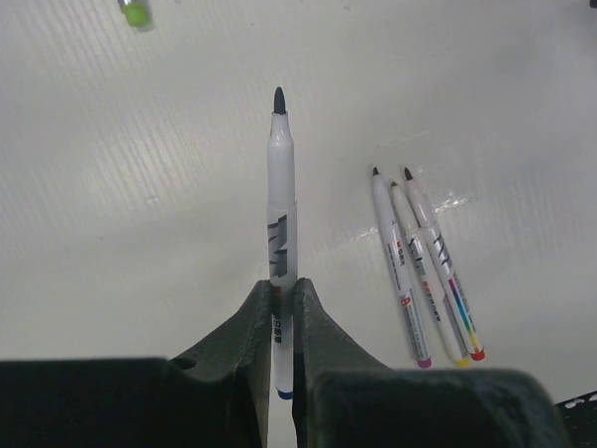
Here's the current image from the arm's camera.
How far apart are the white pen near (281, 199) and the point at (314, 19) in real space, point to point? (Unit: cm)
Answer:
11.9
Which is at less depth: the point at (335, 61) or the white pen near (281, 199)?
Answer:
white pen near (281, 199)
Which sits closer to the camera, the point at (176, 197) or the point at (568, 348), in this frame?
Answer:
point at (176, 197)
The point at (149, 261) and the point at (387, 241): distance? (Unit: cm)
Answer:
13.7
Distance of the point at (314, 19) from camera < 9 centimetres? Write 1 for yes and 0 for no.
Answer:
0
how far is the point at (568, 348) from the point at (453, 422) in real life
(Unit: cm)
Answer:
29.0
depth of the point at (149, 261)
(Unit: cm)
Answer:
22.1
